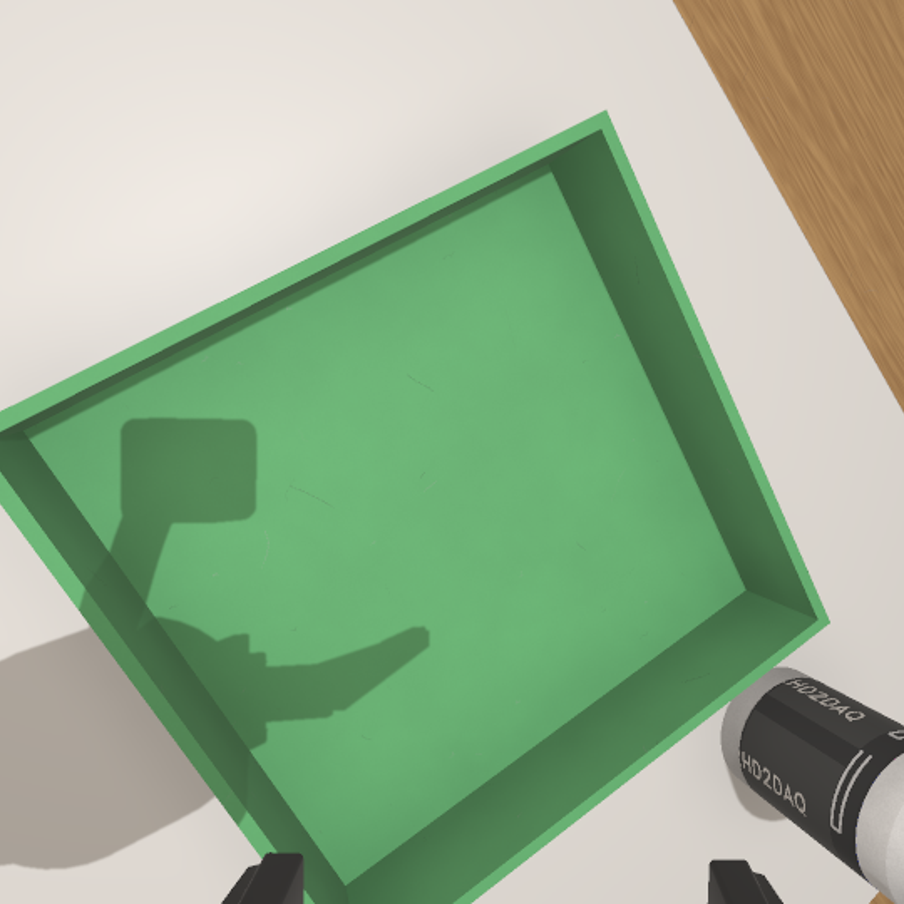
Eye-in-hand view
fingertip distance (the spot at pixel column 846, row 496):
32.6 cm.
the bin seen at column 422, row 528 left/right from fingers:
Left by 3.6 cm.
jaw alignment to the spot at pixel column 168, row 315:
Left by 12.3 cm; up by 10.1 cm.
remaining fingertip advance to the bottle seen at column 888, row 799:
16.6 cm.
